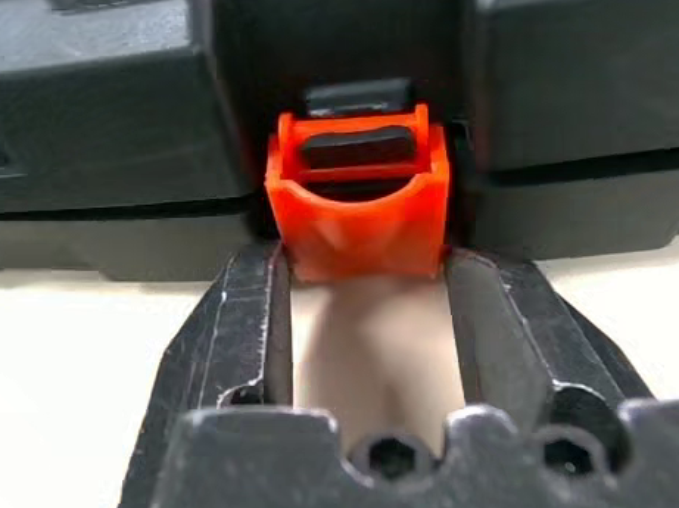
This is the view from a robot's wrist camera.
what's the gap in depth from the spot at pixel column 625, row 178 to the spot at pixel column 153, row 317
3.3 cm
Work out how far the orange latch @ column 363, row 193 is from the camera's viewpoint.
9.2 cm
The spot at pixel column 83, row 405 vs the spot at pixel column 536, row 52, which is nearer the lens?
The spot at pixel column 536, row 52
